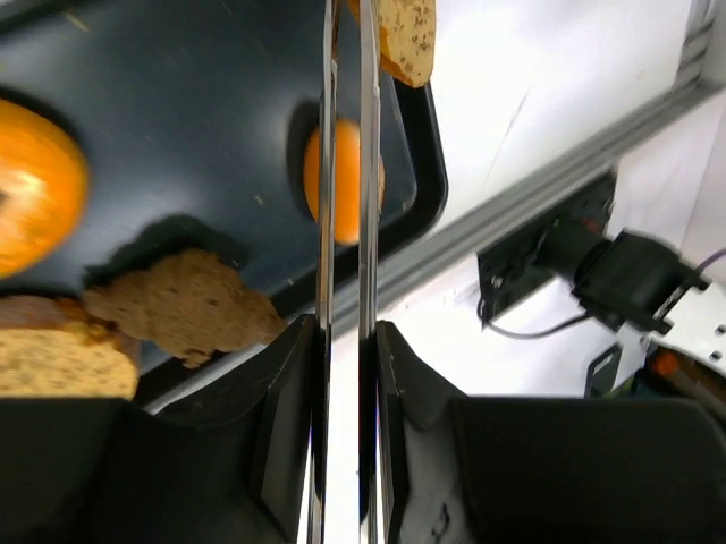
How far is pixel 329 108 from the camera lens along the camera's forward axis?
14.0 cm

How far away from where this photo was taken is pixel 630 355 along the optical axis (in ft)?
2.835

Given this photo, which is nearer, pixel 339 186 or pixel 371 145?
pixel 371 145

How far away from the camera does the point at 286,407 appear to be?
3.73 inches

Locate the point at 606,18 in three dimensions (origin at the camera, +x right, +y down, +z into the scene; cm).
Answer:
(20.9, -22.1, 37.8)

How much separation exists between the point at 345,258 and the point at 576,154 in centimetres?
27.8

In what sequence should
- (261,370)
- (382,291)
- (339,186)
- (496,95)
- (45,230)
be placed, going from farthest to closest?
(382,291) → (496,95) → (339,186) → (45,230) → (261,370)

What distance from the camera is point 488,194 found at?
1.378ft

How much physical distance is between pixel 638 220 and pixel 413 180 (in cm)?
39.1

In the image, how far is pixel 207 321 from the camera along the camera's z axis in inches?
10.53

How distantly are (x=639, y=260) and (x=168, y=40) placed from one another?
1.303 ft

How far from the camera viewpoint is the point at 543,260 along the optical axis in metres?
0.481

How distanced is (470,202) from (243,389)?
36.1 centimetres

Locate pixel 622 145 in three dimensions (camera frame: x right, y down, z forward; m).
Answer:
(0.283, -0.143, 0.482)

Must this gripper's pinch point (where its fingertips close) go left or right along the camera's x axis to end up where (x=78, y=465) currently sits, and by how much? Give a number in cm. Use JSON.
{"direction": "left", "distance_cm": 1.6}

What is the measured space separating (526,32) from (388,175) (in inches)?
6.12

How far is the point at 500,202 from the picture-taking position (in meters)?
0.435

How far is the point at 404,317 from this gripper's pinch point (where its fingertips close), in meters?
0.294

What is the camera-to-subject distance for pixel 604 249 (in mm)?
430

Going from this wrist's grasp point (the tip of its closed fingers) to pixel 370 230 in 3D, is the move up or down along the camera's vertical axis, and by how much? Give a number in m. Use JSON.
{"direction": "up", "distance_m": 0.030}

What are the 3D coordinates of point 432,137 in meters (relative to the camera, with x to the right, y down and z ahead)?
(0.051, -0.101, 0.324)

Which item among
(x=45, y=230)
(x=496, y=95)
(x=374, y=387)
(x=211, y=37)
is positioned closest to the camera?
(x=374, y=387)

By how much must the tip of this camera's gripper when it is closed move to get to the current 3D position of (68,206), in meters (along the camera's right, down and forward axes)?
(-0.138, -0.051, 0.067)

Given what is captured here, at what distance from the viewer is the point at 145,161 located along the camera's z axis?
0.833 ft

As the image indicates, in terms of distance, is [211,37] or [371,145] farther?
[211,37]

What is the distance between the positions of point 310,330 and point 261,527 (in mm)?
62

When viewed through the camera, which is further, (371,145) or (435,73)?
(435,73)
